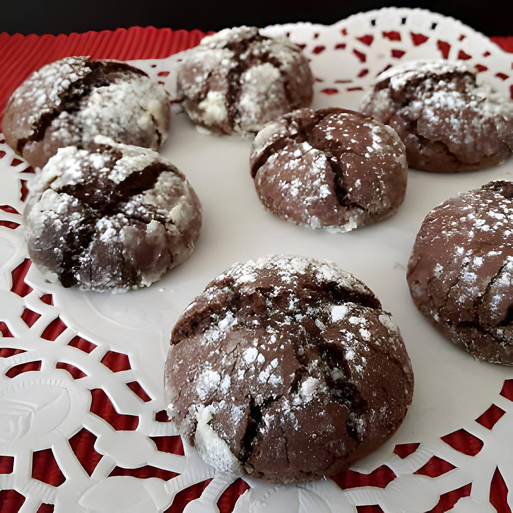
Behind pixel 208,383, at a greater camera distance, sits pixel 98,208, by 36 mm.
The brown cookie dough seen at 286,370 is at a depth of 169 mm.
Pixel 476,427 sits 179 mm from the camera.
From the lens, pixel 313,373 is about 170 mm away.
